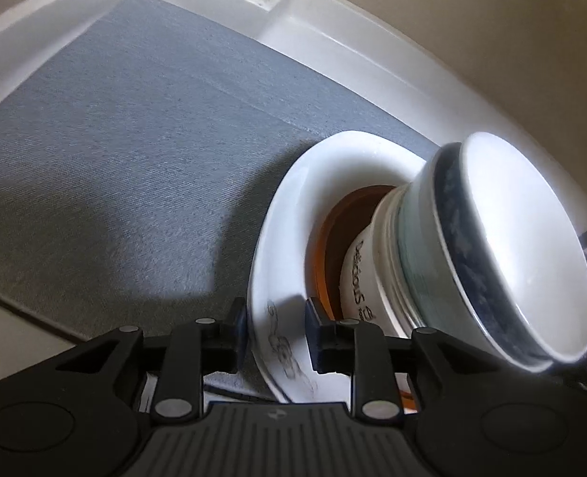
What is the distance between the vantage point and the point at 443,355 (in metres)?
0.081

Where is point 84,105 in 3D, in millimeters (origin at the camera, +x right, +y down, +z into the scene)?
(-124, -78, 172)

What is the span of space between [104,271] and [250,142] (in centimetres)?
12.2

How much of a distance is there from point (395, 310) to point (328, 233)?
0.055 m

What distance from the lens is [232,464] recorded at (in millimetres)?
48

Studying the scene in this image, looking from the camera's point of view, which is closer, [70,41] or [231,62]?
[70,41]

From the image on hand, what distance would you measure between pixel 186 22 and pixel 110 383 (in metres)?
0.281

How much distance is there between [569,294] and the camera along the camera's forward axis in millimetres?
127

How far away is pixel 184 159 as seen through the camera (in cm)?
18.8

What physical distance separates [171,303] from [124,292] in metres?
0.022

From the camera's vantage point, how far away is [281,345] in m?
0.130

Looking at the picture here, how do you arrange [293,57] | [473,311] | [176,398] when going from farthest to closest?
[293,57] → [473,311] → [176,398]

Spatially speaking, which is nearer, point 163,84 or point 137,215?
point 137,215

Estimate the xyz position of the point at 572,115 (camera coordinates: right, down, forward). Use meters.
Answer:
(0.420, -0.175, 0.377)

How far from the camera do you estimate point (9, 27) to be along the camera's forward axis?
144 mm

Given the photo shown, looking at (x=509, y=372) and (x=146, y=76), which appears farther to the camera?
(x=146, y=76)

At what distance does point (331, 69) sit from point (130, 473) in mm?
363

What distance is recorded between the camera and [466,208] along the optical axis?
0.111 meters

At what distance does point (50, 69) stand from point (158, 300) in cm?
16.8

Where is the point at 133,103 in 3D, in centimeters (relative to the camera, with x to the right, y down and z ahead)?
(-9.8, -8.3, 18.9)

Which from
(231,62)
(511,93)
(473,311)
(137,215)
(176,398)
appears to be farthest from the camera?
(511,93)

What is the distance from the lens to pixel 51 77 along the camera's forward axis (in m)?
0.166

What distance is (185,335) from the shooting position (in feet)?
0.303
